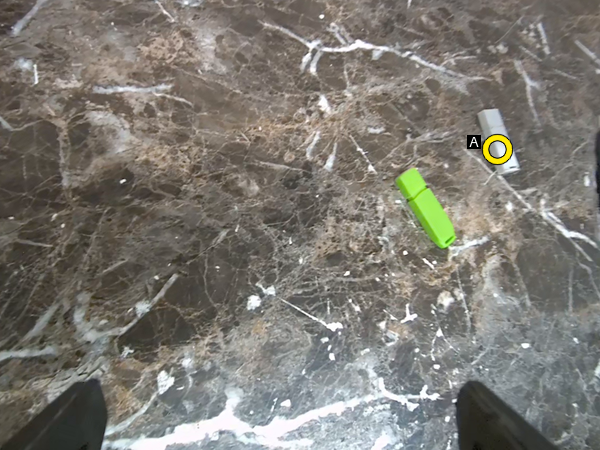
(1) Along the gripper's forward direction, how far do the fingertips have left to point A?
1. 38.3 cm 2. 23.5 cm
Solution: 2. 23.5 cm
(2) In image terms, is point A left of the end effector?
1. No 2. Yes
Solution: 1. No
